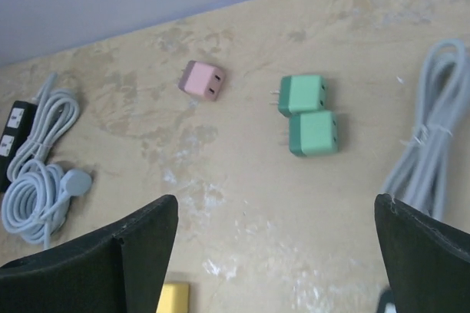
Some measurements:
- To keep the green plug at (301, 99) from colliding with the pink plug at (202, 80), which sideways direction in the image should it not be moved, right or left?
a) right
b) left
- b
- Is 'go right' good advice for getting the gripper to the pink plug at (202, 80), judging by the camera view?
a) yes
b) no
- b
